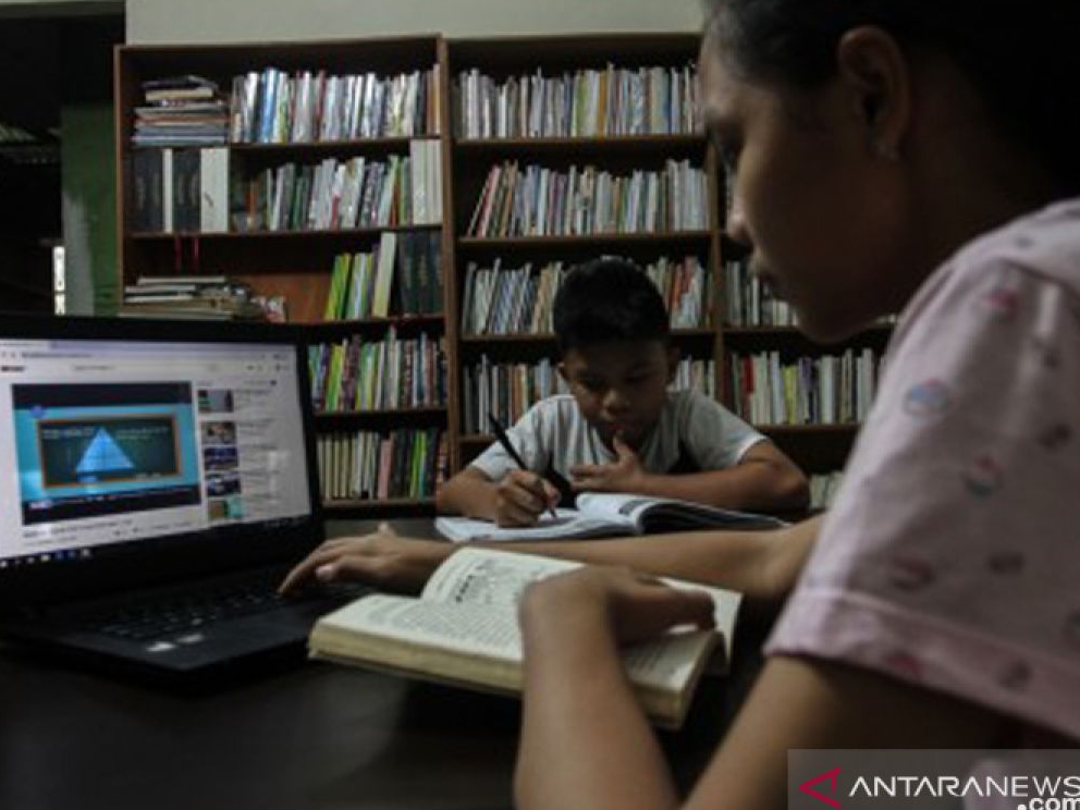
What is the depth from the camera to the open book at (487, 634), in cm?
60.9
